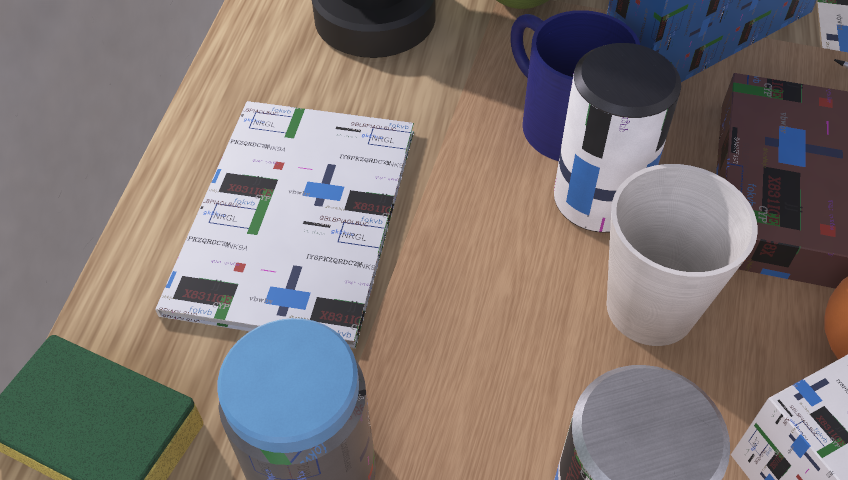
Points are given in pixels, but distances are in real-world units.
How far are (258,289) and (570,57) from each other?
0.968 ft

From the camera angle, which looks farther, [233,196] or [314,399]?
[233,196]

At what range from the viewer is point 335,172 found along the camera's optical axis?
648 millimetres

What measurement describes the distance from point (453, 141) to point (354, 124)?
0.08 m

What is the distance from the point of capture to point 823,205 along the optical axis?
590mm

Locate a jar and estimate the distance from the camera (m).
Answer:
(296, 404), 0.412 m

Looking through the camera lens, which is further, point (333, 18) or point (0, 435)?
point (333, 18)

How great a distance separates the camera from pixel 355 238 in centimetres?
61.1

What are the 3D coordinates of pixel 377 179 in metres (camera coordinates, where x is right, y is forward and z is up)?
(-0.034, 0.644, 0.044)

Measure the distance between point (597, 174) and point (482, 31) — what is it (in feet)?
0.78

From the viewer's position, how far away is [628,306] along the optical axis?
0.54 m

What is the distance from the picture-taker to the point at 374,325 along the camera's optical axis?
0.58 metres

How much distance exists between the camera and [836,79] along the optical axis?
71.5 centimetres

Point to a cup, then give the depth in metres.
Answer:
(676,237), 0.570 metres

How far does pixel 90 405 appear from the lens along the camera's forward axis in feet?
1.68

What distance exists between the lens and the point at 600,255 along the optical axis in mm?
612

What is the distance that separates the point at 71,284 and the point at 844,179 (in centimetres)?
72.4

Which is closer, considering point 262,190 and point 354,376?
point 354,376

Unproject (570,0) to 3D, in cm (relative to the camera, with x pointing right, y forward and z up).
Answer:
(13.0, 78.1, 21.2)
